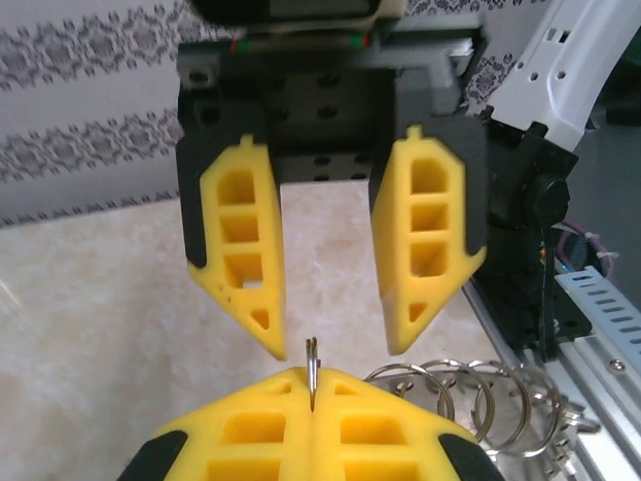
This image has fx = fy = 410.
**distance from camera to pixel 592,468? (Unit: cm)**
26.4 cm

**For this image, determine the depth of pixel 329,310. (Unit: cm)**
39.4 cm

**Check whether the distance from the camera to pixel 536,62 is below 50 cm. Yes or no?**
yes

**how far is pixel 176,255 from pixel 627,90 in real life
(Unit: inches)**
26.2 in

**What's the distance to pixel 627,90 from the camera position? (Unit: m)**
0.588 m

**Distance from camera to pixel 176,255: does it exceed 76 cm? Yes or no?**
no

